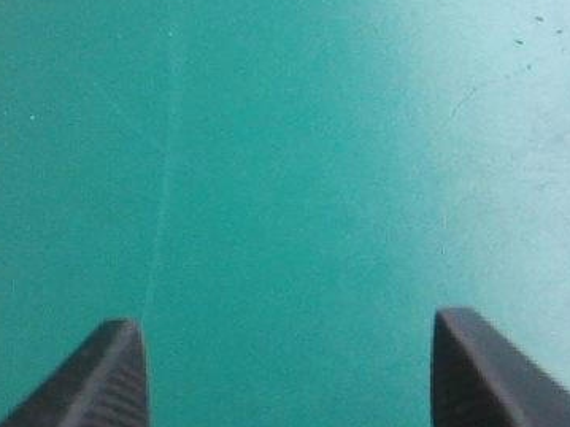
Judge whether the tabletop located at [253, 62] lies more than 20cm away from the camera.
Yep
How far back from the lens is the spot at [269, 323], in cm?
32.7
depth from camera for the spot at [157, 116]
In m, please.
0.374
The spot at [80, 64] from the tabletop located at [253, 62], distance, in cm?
9.5
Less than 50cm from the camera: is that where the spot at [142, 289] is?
Yep
